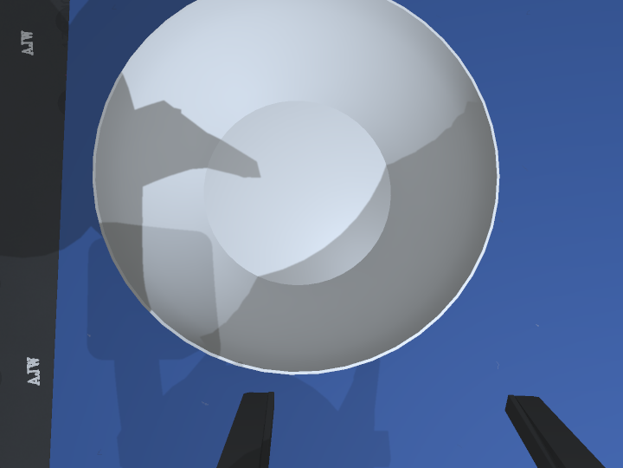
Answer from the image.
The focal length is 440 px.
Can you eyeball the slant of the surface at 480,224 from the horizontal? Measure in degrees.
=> 74
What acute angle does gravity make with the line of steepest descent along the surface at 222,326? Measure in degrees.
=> 30
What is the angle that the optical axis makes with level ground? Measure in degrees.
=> 83
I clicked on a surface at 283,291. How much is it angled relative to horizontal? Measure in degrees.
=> 46
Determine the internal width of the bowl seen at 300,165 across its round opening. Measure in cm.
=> 15.2
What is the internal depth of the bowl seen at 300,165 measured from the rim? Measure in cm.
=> 4.7
